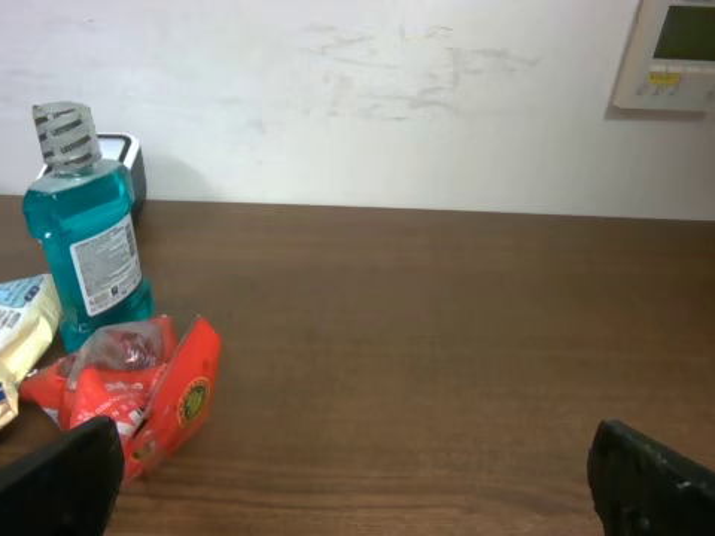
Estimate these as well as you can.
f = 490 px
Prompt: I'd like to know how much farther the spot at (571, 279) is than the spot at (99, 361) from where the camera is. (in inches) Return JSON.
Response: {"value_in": 8.3}

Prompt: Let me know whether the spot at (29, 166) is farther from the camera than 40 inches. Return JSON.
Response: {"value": false}

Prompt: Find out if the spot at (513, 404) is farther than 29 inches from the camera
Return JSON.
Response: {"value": false}

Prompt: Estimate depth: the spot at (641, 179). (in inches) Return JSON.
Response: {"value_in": 24.3}

